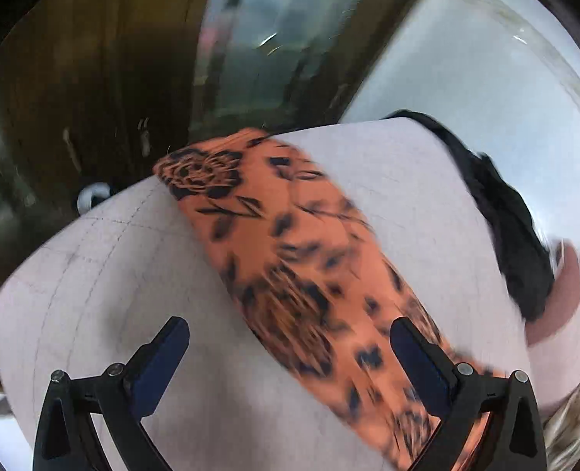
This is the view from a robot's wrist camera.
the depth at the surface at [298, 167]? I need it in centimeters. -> 20 centimeters
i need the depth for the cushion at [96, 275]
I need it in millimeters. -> 124 millimeters
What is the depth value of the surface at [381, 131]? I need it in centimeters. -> 34 centimeters
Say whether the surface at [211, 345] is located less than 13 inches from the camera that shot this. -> yes
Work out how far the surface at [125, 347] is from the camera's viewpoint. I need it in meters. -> 0.11 meters
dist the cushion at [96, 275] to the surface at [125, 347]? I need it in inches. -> 2 inches
